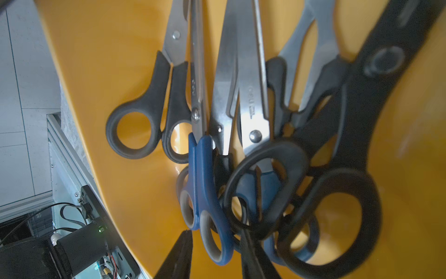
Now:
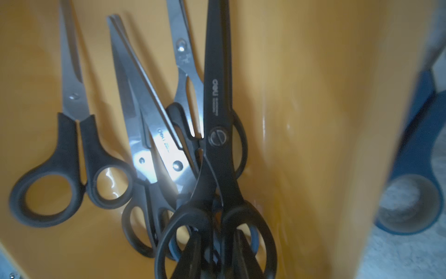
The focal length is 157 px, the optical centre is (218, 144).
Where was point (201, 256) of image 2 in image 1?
on the gripper
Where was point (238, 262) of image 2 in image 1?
on the gripper
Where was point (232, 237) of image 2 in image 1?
on the gripper
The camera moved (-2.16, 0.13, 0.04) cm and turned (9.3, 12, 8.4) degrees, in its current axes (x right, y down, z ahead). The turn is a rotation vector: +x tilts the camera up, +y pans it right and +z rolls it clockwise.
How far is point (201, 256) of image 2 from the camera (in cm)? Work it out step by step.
Match in image 1: it moves with the camera, so can't triangulate
Depth: about 7.1 cm
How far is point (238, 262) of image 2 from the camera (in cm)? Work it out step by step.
Match in image 1: it moves with the camera, so can't triangulate
Depth: about 6.5 cm
